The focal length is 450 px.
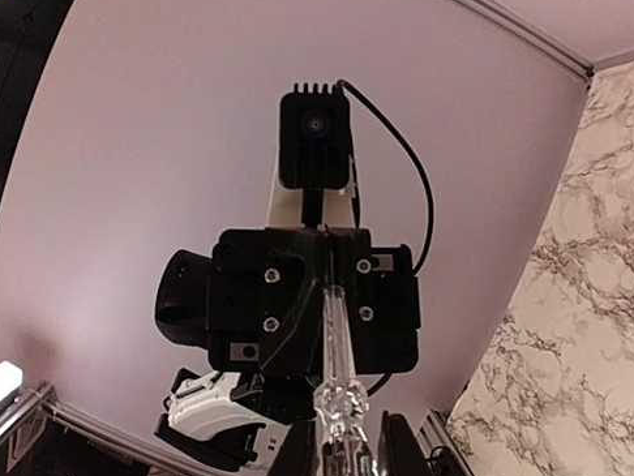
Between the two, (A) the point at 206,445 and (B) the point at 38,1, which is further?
(B) the point at 38,1

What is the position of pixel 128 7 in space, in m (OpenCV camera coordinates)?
(-0.343, -0.405, 0.683)

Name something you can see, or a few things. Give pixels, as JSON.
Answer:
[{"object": "thin screwdriver", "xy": [337, 382]}]

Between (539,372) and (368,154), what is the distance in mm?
440

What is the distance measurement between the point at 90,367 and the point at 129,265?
0.736 feet

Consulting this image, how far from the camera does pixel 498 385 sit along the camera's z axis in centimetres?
65.0

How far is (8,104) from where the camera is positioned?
8.420 ft

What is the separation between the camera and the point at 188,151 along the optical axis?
2.383ft

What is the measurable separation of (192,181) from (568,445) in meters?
0.68

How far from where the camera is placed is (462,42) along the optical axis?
0.73 m

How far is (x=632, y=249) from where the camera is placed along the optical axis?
1.544ft

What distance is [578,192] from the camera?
62.6 cm

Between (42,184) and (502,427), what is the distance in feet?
2.85

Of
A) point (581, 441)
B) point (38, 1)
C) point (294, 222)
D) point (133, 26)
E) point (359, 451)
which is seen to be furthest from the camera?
point (38, 1)

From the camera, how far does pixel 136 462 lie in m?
0.90

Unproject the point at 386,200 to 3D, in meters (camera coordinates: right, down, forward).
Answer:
(0.118, -0.064, 0.753)

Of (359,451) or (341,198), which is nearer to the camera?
(359,451)

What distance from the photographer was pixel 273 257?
0.634ft
